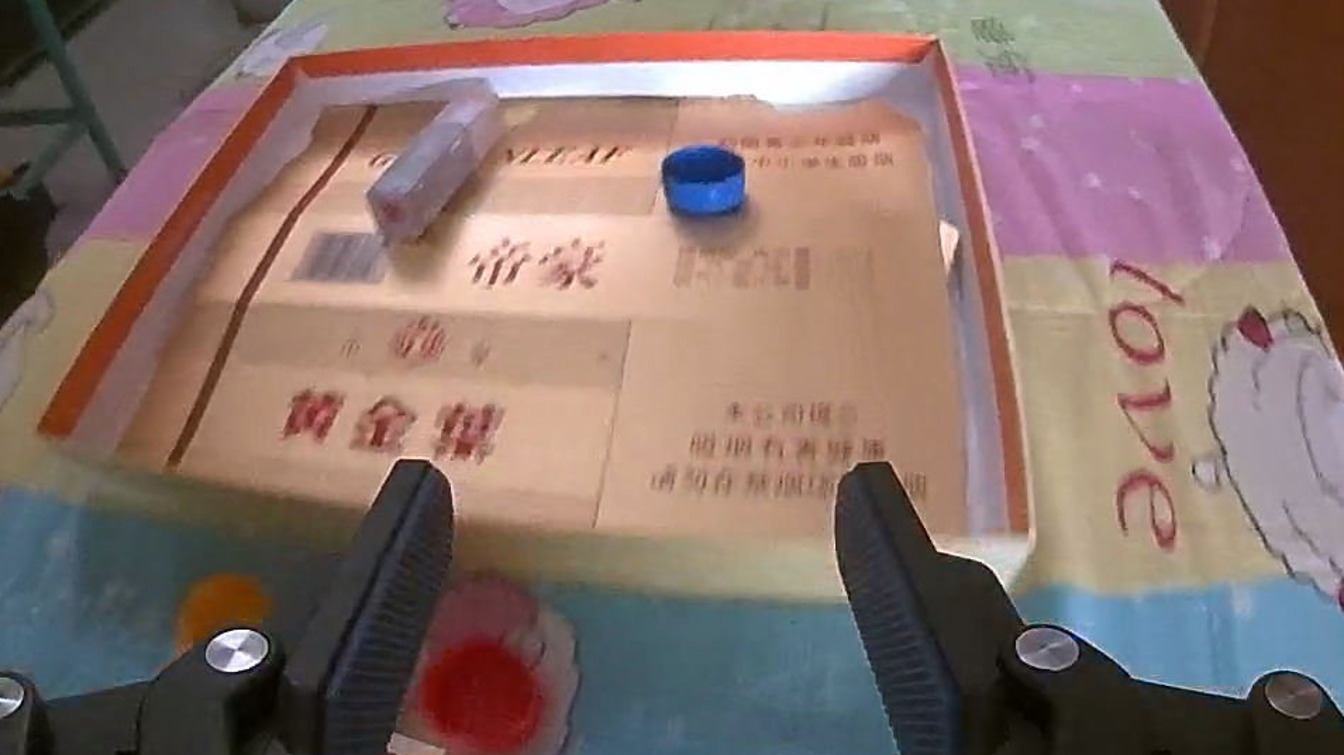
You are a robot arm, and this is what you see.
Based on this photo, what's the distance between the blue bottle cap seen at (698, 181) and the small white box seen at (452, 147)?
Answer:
About 9.6 centimeters.
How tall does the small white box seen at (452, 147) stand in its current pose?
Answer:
Its top is 2.7 centimeters up.
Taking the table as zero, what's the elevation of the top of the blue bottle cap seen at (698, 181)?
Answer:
It reaches 2.0 centimeters.
